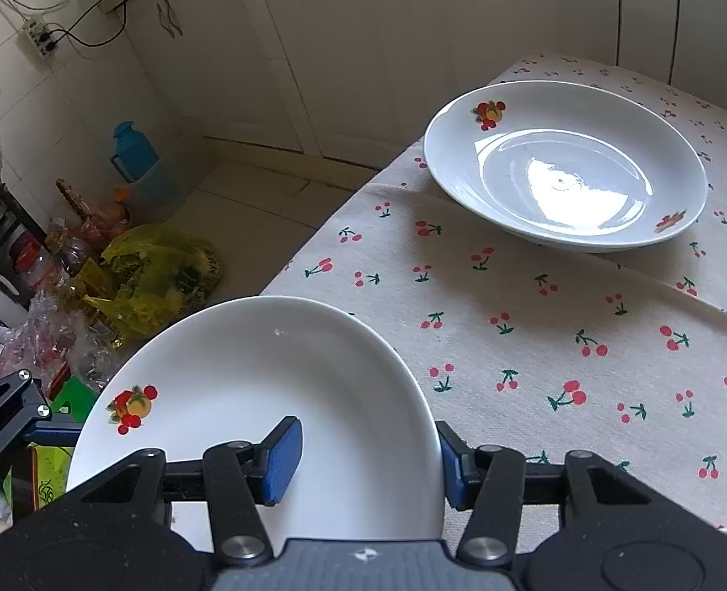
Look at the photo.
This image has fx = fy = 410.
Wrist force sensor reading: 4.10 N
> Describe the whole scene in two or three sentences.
A black gripper with blue pads holds a white plate with a fruit decoration, while a similar plate rests on a cloth printed with red cherries. On the left, plastic bags and other clutter sit near a tiled wall, with a blue jug-like container further back. Pale cabinets or panels stand behind the cloth-covered surface.
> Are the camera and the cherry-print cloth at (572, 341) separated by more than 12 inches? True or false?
False.
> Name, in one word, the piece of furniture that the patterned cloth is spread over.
Table
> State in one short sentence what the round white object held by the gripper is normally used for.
It is normally used for serving or holding food.
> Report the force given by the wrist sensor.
4.10 N
